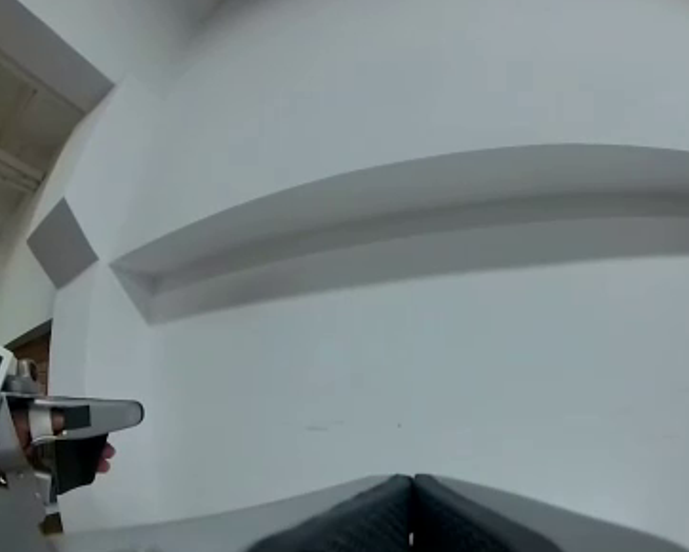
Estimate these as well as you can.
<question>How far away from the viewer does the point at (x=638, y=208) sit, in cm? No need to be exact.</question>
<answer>Close to 44 centimetres.</answer>
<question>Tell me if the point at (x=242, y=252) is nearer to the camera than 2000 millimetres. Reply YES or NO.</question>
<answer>YES</answer>
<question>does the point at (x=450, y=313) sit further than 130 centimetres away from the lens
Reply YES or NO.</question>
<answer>NO</answer>
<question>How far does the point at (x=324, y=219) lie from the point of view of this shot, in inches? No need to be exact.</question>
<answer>It's about 27 inches away.</answer>
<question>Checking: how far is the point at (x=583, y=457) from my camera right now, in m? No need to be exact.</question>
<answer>The point at (x=583, y=457) sits about 0.33 metres away.</answer>
